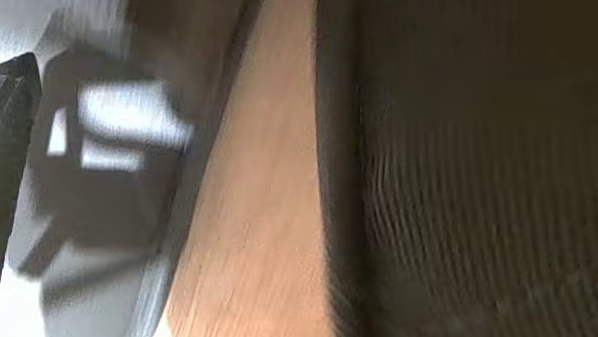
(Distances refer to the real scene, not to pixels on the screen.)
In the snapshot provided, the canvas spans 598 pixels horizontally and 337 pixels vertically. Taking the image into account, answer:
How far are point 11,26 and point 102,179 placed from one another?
0.115ft

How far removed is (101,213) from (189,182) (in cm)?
2.9

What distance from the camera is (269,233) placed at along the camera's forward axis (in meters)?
0.17

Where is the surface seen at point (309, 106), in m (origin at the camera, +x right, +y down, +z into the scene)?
(0.002, -0.015, 0.152)

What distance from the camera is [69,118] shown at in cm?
12.0

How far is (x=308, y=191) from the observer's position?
168 mm

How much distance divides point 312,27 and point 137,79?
3.4 centimetres

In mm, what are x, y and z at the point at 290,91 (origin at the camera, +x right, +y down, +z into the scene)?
(-2, -17, 144)

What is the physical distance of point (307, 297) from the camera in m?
0.18

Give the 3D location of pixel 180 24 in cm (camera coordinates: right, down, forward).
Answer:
(-2.2, -2.6, 11.6)

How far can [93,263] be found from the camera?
16.7cm

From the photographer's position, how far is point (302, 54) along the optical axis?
127mm

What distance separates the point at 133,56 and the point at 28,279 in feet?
0.26

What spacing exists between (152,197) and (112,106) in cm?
3.7

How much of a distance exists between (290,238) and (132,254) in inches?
1.65

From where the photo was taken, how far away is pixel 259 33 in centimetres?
12.4

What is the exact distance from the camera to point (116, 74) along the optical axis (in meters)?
0.12

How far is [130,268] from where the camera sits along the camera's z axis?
0.17 m
